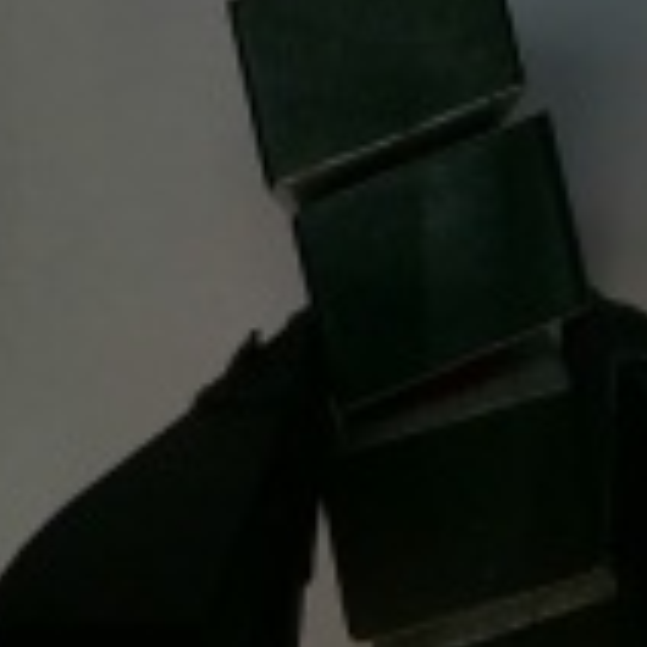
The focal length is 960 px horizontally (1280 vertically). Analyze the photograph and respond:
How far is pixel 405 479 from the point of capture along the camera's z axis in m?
0.12

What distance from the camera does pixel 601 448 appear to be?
12.0 centimetres

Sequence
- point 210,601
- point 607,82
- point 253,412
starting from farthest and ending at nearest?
point 607,82, point 253,412, point 210,601

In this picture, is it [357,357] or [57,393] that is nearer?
[357,357]

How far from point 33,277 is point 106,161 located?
2.5 cm

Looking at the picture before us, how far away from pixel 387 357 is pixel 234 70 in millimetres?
75

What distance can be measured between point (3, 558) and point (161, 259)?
0.06m

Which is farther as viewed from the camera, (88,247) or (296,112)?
(88,247)

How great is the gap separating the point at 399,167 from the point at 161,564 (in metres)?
0.05

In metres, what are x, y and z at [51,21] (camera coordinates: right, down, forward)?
(-0.053, -0.045, 0.189)

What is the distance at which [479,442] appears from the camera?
0.12 metres

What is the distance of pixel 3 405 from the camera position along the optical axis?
20.6cm

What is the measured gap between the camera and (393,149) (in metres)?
0.12

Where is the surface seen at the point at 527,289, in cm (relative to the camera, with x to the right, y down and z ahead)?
(2.6, -0.3, 11.9)

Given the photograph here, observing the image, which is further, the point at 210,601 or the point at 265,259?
the point at 265,259

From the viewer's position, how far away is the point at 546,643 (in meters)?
0.12

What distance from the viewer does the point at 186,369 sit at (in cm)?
19.2

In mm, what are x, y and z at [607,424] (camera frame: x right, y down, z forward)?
(35, 9, 116)

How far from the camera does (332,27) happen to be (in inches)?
4.75

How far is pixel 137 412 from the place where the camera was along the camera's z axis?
0.645 ft

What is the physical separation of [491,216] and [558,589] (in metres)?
0.04

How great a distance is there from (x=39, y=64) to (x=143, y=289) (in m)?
0.04

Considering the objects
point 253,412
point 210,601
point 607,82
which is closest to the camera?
point 210,601
